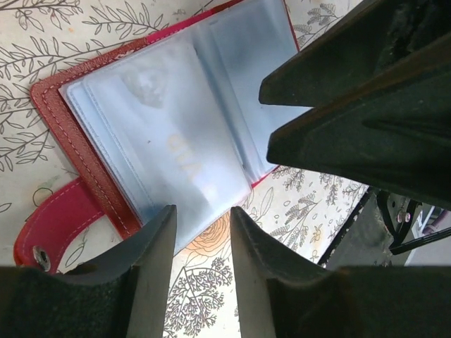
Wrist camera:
* **distance from fingertips to the short red strap seen at (70, 209):** 0.06 m
